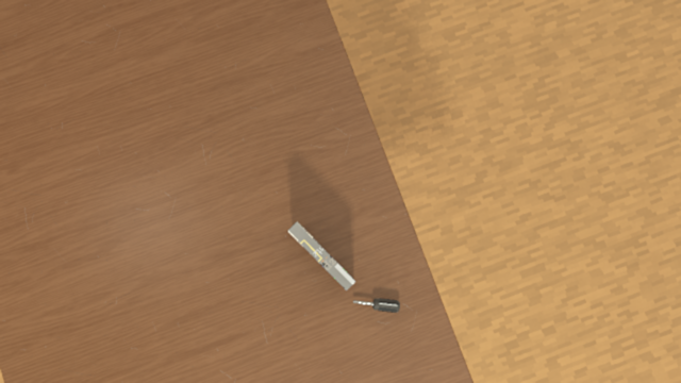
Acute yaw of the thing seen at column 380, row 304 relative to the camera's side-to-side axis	6 degrees
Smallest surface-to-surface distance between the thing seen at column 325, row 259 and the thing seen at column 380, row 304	2cm
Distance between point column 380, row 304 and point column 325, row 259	15cm
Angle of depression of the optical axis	82 degrees
